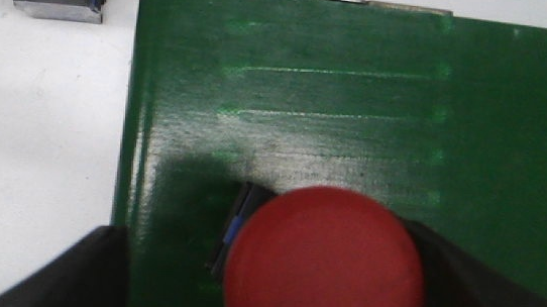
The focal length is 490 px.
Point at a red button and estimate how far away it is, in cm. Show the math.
Location: (325, 294)
Endpoints: (224, 289), (423, 289)
Apparent span = 423 - 224 = 199 px
Actual span ≈ 4.0 cm
Depth = focal length · actual span / apparent span = 490 · 4.0 / 199 = 9.8 cm
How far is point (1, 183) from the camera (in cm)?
22.7
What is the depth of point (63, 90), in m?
0.23
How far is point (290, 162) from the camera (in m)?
0.17
